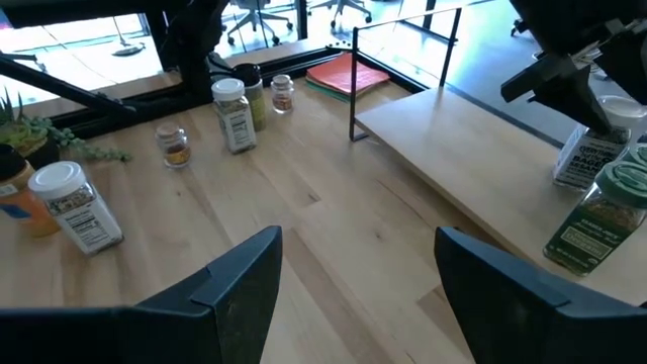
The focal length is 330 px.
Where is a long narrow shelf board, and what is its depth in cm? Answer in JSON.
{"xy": [481, 161], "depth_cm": 44.4}
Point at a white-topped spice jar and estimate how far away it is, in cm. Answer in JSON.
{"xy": [59, 183], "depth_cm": 32.0}
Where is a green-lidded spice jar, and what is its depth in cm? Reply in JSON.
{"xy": [605, 218], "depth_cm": 27.4}
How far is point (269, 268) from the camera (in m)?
0.09
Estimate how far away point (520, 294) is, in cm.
6.5
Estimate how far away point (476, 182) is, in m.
0.41
